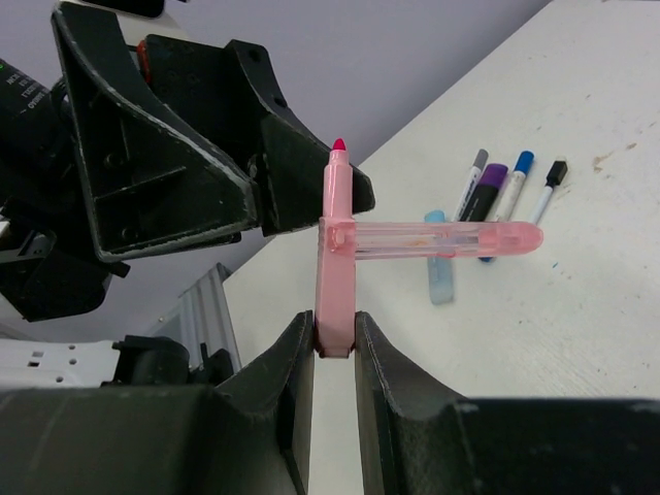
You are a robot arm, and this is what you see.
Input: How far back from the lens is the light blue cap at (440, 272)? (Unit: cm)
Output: 42.2cm
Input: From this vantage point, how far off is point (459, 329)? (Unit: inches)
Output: 15.2in
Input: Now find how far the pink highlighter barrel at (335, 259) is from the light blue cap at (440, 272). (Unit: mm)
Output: 307mm
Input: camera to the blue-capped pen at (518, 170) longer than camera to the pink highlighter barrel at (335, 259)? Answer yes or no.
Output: Yes
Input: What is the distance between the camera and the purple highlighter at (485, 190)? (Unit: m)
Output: 0.451m
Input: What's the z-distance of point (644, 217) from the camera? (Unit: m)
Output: 0.350m
